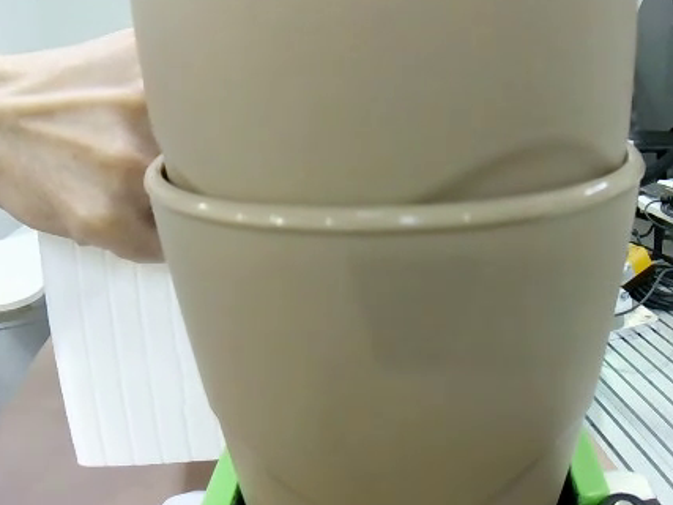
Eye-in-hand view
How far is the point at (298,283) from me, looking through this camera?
~6.3 cm.

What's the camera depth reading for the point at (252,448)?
~8.3 cm.

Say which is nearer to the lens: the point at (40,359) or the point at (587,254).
The point at (587,254).

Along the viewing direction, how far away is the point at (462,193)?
~5.8 cm.

